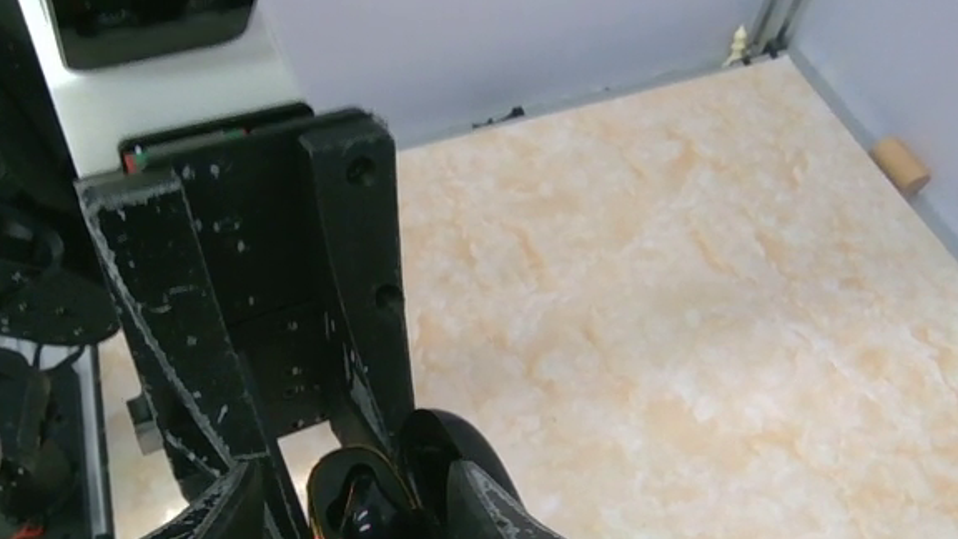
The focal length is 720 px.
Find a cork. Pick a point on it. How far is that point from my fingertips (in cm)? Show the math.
Where the fingertips would meet: at (357, 477), depth ≈ 14.9 cm
Cork: at (892, 155), depth ≈ 63.6 cm
Ahead = object depth - fingertip depth = 63.6 - 14.9 = 48.7 cm
Right of the fingertips ≈ 46.6 cm
Down from the fingertips ≈ -21.9 cm
Straight-line distance = √(ahead² + right² + down²) = √(48.7² + 46.6² + (-21.9)²) = 70.9 cm
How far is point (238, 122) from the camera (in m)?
0.18
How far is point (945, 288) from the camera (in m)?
0.57
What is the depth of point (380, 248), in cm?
18.0
